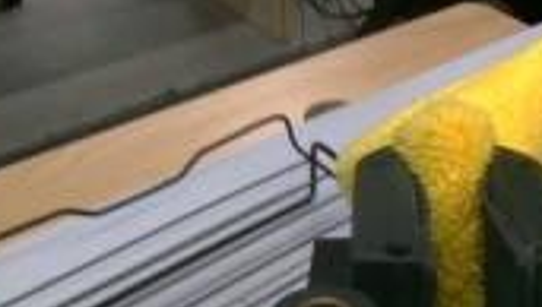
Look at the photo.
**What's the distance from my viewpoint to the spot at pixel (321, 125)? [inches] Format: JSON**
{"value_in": 19.3}

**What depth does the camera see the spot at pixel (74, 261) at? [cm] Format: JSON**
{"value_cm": 39.6}

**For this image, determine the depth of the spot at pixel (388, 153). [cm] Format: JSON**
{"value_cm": 9.8}

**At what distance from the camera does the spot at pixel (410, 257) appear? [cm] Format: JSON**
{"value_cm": 7.5}

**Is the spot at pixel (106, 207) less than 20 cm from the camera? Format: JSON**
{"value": false}

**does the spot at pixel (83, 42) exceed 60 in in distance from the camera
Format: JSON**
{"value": true}

